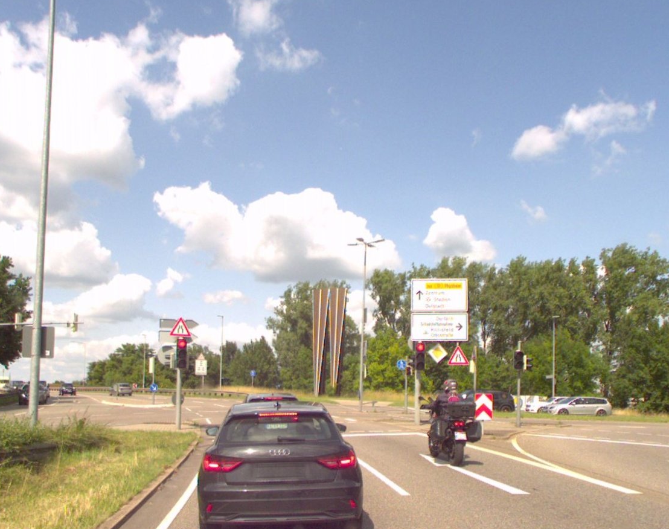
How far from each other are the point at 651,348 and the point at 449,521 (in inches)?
3307

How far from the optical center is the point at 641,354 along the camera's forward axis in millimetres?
80818

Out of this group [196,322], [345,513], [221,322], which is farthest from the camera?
[221,322]

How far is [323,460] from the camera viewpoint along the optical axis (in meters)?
5.53

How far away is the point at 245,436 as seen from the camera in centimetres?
590

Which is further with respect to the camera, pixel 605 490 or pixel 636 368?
pixel 636 368

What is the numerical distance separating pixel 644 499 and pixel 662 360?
80.1m

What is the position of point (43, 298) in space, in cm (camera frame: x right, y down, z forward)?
(-554, 60, 1069)

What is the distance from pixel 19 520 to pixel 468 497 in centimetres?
574

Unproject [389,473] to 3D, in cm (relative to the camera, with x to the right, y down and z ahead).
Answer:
(96, 363, 1000)

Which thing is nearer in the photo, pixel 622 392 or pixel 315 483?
pixel 315 483

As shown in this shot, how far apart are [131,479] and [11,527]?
3265 millimetres

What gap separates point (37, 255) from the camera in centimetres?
1084

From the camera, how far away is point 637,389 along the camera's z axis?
262 ft

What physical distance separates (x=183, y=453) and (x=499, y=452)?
24.1 feet

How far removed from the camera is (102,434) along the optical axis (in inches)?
533

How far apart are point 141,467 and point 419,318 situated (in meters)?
15.9

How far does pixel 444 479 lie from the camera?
369 inches

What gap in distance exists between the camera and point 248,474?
5.45 m

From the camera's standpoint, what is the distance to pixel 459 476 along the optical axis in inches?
388

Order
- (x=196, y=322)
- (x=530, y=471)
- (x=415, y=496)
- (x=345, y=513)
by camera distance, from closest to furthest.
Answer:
(x=345, y=513)
(x=415, y=496)
(x=530, y=471)
(x=196, y=322)

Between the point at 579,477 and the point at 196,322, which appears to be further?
the point at 196,322

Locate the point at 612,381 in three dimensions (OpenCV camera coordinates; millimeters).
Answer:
(37242, 16013, 81961)
